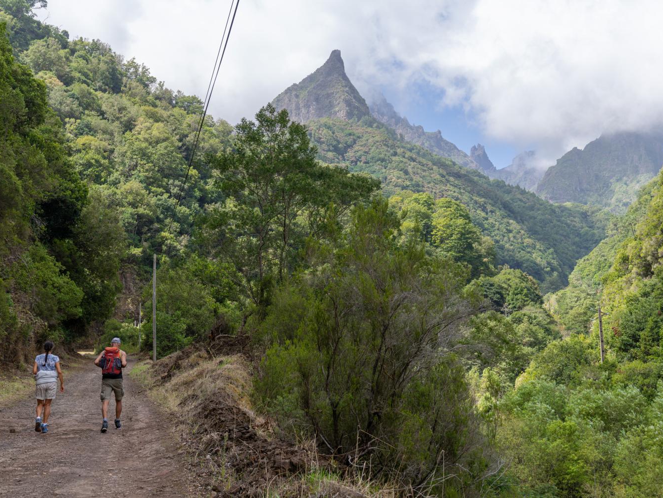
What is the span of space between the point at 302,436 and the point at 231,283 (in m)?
13.5

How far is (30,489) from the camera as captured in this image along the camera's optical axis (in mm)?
4538

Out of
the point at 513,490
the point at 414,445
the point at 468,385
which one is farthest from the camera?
the point at 513,490

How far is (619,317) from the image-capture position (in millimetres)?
43455

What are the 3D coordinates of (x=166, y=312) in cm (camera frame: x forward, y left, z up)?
(2858, 1061, -411)

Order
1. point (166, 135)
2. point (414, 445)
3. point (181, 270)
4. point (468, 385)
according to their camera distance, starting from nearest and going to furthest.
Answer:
point (414, 445), point (468, 385), point (181, 270), point (166, 135)

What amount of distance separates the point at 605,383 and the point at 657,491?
16796 millimetres

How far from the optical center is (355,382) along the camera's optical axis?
5.57 m

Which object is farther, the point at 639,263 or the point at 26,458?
the point at 639,263

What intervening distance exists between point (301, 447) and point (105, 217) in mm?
31089

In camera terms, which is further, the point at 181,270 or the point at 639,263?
the point at 639,263

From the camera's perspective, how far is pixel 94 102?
221ft

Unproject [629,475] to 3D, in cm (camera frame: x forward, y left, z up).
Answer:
(1915, -1280, -972)

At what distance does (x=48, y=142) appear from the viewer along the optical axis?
25.2 meters

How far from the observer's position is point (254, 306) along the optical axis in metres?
15.7

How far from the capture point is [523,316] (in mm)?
61078

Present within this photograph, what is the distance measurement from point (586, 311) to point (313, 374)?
7102cm

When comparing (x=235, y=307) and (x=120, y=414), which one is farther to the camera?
(x=235, y=307)

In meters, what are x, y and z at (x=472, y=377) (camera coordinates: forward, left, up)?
(7.62, -2.41, -2.20)

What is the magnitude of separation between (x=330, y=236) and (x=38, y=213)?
25825mm

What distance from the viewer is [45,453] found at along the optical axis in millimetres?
5931

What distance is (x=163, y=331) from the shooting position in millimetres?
26857

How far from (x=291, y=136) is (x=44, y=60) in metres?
75.2
